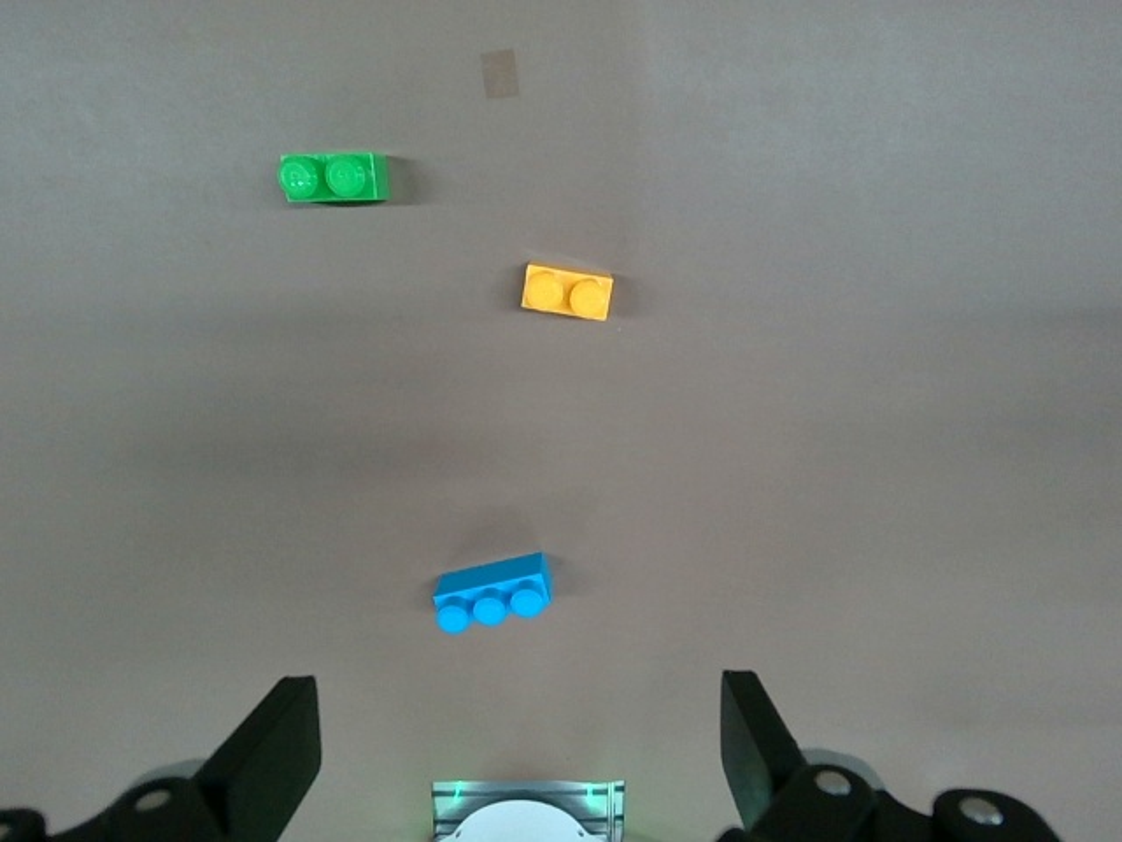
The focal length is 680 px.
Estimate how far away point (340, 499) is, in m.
0.581
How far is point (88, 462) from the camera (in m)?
0.568
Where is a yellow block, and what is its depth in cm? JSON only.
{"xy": [579, 293], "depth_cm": 48.0}
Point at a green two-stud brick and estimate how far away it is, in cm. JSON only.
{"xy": [312, 176], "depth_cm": 44.8}
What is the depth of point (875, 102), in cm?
48.3
